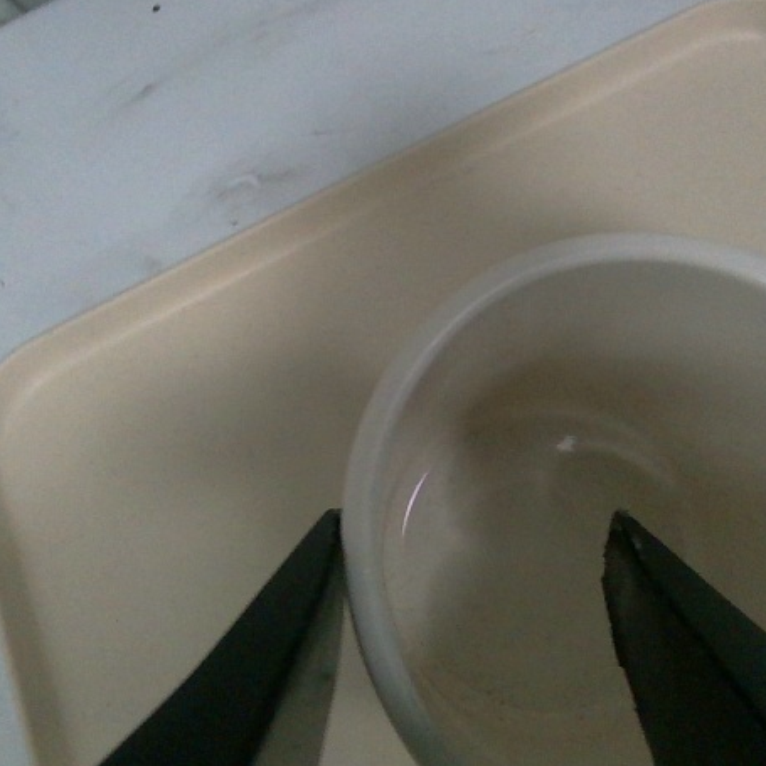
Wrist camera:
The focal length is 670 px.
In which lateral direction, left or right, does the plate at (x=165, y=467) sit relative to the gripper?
left
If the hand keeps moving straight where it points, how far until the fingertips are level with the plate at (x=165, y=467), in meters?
0.081 m
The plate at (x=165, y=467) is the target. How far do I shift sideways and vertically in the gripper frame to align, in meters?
left: 0.079 m, down: 0.054 m
